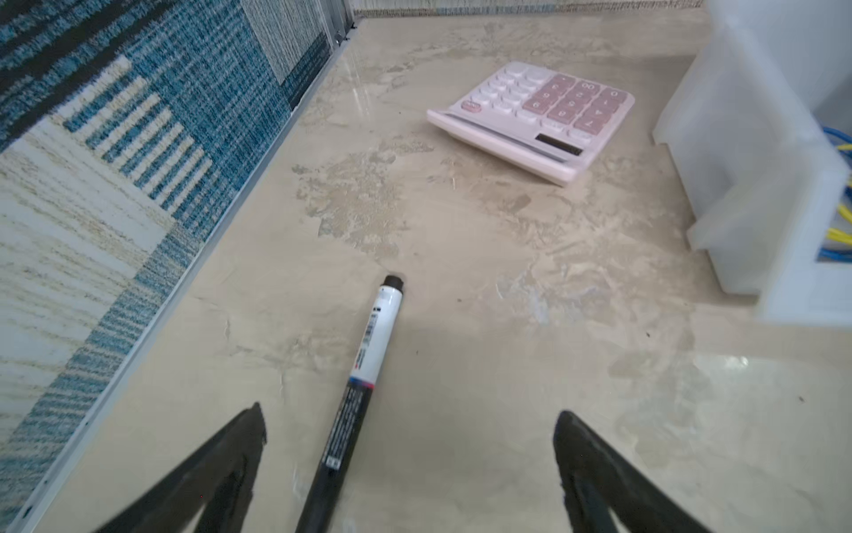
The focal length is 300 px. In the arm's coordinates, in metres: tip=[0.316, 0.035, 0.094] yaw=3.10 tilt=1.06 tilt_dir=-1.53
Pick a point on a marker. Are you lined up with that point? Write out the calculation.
Marker: at (377, 341)
Where the gripper would land if lowered straight down: (427, 446)
Error right in the image ≈ -0.027 m
Error up in the image ≈ 0.050 m
Image right, in the arm's axes = (cos(yaw), sin(yaw)) = (cos(3.10), sin(3.10)) = (-0.999, 0.042)
Image up, in the arm's axes = (-sin(yaw), cos(yaw)) = (-0.042, -0.999)
Move = error right × image right + error up × image up = -0.027 × (-0.999, 0.042) + 0.050 × (-0.042, -0.999) = (0.025, -0.051) m
Goal = tip + move = (0.316, 0.035) + (0.025, -0.051) = (0.341, -0.016) m
Distance to move = √(0.025² + (-0.051)²) = 0.057 m
Lined up (within 0.02 m)? 0.057 ≥ 0.02, so no
